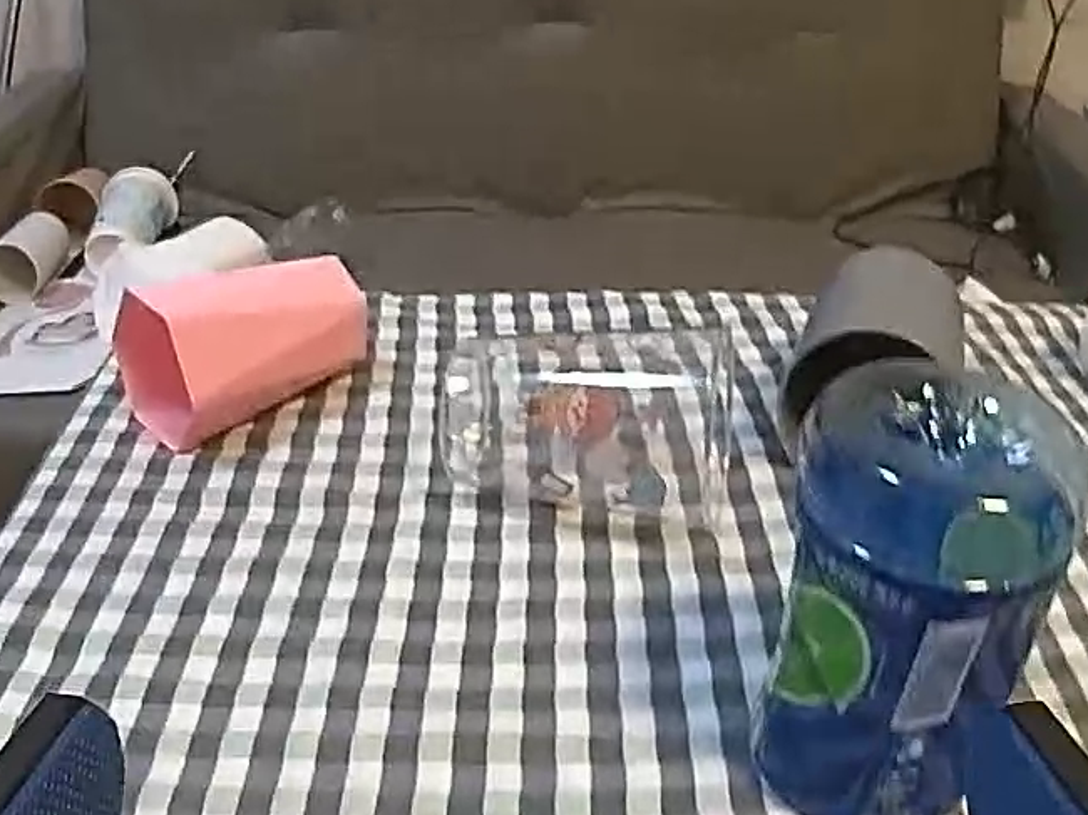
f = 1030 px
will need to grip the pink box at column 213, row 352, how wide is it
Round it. I'd estimate 6 centimetres.
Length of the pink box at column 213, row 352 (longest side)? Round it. Around 11 centimetres, longest side.
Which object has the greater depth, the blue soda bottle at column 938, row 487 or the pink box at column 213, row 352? The pink box is further away.
